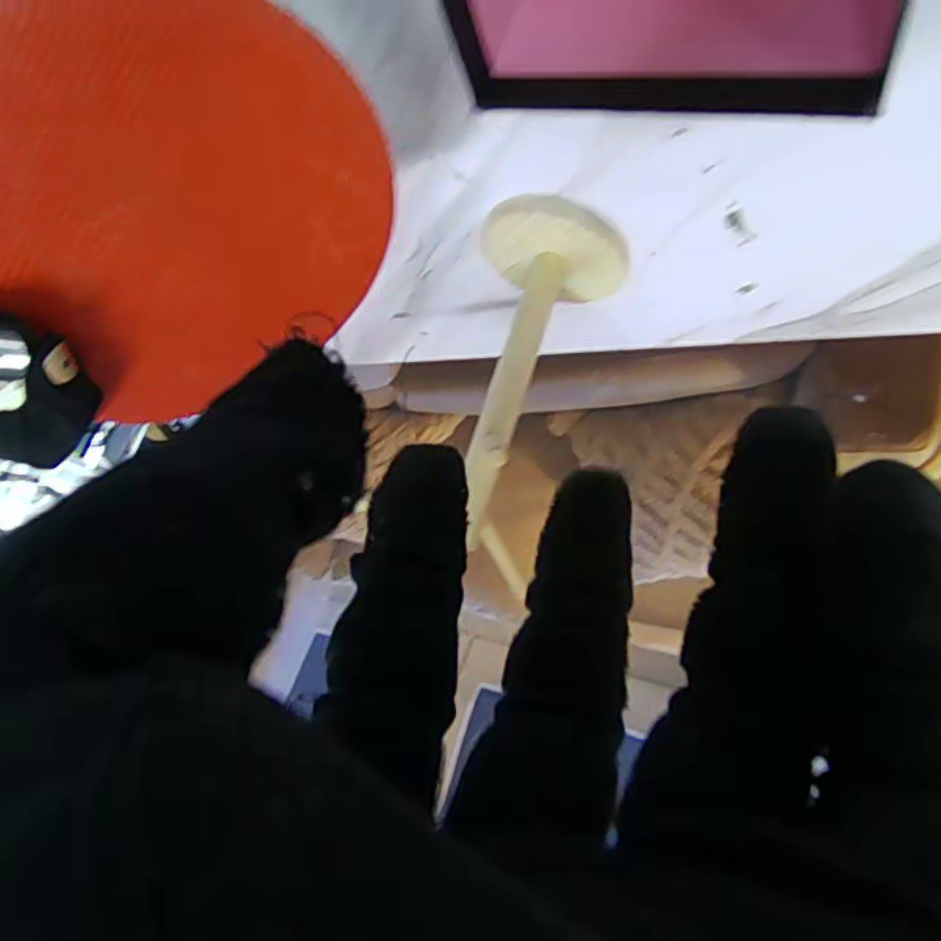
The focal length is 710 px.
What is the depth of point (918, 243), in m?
0.343
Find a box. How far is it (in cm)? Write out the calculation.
Position in the image: (672, 90)
Edges: (462, 59), (891, 59)
Apparent span = 891 − 462 = 429 px
True span ≈ 12.9 cm
Distance from the camera = focal length × true span / apparent span = 710 × 12.9 / 429 = 21.3 cm
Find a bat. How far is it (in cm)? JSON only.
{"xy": [109, 198], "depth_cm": 21.1}
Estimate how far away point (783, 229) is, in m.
0.362
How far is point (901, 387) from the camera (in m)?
0.495
